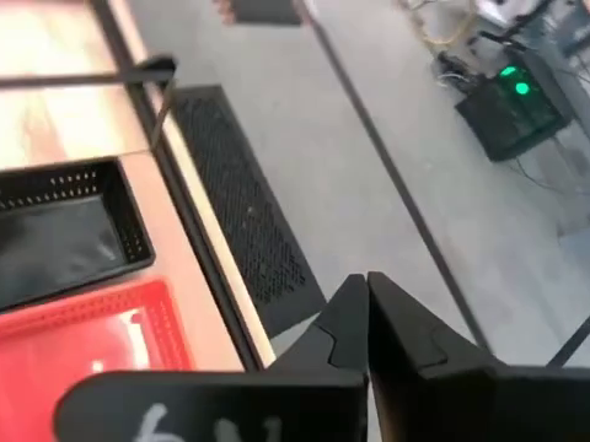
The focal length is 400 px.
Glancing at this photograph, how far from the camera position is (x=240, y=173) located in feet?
3.003

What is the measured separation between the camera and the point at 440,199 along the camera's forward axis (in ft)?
6.956

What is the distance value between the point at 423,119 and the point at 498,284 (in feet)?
3.434

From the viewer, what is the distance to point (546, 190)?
2.680 m

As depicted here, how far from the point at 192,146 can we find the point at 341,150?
1136 millimetres

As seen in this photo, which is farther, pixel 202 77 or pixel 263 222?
pixel 202 77

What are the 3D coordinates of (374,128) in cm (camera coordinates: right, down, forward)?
(42.8, -49.7, 209.0)

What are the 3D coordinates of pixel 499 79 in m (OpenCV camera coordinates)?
(1.248, -0.866, 2.306)

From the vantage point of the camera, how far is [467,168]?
2.349 meters

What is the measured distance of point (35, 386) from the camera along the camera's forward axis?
0.345 metres

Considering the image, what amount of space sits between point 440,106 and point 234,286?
7.707 ft

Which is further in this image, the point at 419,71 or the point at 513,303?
the point at 419,71

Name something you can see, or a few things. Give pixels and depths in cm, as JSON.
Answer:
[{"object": "grey floor", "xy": [332, 146], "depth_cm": 189.5}]

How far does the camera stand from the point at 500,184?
2448 mm

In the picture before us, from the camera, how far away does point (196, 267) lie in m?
0.461

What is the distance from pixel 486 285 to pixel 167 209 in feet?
6.526

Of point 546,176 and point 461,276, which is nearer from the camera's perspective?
point 461,276

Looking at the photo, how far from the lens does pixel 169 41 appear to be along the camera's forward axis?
168.9 centimetres
